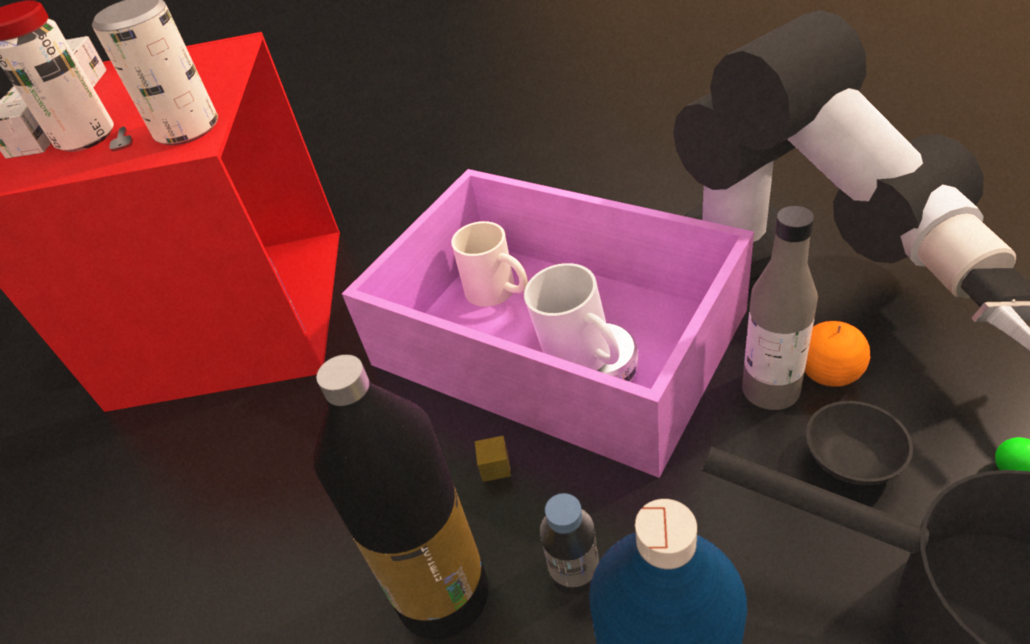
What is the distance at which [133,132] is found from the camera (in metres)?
0.772

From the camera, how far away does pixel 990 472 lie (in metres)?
0.599

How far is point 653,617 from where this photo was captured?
0.388 meters

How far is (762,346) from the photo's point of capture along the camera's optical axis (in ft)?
2.406

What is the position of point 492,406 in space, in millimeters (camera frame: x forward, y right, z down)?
(832, -26, 94)

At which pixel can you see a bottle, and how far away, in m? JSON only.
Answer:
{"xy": [398, 501], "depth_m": 0.517}

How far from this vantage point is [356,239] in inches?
43.92

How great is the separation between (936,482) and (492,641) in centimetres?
43.8

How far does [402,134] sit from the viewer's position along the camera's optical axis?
1319 millimetres

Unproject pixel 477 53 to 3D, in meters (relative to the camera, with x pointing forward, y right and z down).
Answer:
(1.510, -0.076, -0.542)

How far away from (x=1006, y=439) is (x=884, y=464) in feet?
0.403

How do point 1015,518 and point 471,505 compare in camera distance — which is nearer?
point 1015,518

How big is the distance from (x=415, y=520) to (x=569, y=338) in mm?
289

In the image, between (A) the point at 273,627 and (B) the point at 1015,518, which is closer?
(B) the point at 1015,518

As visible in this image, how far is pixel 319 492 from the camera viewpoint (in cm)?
79.8

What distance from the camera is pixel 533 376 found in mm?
747

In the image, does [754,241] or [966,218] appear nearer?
[966,218]

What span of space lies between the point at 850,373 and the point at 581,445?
0.284m
